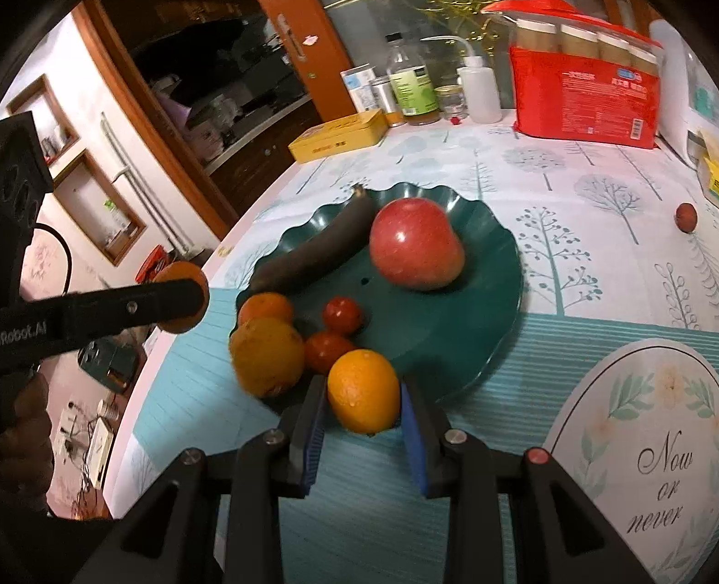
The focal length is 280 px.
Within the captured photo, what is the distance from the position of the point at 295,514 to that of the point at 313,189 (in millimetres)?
411

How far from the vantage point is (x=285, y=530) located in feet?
0.419

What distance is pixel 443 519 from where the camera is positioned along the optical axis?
109 mm

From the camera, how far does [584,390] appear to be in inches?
4.74

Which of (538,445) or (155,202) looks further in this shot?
(155,202)

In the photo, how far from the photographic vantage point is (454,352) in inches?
6.19

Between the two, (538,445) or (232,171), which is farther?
(232,171)

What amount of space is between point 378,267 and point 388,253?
1.6cm

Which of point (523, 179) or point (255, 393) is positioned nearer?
point (255, 393)

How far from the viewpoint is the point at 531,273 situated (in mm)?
186

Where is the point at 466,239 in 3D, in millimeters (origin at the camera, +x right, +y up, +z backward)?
(88, 44, -217)

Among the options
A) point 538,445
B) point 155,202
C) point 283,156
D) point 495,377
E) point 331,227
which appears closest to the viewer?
point 538,445

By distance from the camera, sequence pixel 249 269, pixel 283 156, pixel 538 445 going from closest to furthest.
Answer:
pixel 538 445 → pixel 249 269 → pixel 283 156

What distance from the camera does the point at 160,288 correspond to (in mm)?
103

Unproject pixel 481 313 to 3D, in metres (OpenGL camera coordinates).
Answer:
(0.077, -0.013, -0.165)

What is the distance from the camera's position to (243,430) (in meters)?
0.188

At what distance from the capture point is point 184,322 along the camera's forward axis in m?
0.122

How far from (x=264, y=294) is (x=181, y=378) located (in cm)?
15.8

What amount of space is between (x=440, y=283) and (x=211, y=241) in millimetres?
1311

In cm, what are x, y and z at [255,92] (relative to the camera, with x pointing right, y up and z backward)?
(-80.8, 157.4, -167.5)

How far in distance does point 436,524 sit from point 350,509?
5.2 cm

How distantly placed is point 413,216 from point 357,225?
96mm

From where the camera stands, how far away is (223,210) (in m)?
1.084
